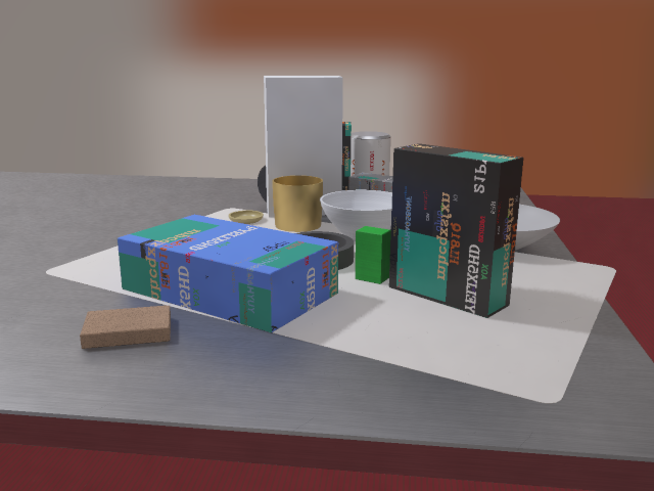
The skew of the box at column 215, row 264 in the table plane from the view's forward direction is 58°.
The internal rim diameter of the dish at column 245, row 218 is 4.7 cm.
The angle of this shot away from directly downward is 72°.
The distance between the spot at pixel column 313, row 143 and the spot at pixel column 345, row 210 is 18.6 cm.
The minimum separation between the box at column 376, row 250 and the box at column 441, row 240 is 1.3 cm.
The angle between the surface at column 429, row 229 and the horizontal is 90°.
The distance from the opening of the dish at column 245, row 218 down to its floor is 0.7 cm.
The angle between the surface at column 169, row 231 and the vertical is 90°.
